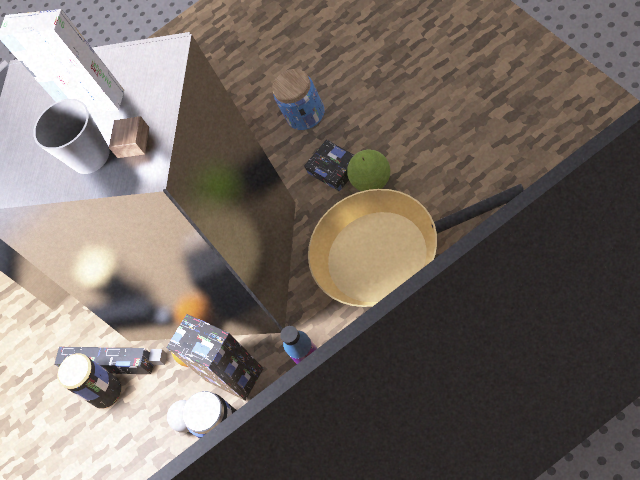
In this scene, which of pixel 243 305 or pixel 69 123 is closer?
pixel 69 123

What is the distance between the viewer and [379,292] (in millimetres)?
1625

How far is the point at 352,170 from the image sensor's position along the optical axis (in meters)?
1.69

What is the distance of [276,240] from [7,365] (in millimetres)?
614

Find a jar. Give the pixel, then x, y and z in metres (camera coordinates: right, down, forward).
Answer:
(298, 99), at (-0.042, -0.276, 1.769)

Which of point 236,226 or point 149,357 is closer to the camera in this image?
point 236,226

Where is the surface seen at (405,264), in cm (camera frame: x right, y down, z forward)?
(15.5, 4.4, 163.6)

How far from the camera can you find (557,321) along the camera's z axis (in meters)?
1.46

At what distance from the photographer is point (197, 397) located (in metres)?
1.51

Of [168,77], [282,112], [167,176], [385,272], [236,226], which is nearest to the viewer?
[167,176]

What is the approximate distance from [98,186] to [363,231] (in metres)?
0.59

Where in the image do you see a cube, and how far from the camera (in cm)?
[157,357], 167.2 cm

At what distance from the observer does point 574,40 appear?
2602 mm

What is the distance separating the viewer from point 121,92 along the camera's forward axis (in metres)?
1.32

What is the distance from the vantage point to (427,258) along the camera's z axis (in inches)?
63.68

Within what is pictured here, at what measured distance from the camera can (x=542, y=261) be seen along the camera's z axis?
1263 mm

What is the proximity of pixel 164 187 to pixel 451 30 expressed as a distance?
0.88 metres

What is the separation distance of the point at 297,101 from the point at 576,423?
909mm

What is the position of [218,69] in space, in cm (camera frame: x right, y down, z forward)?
(-22.6, -37.9, 200.5)
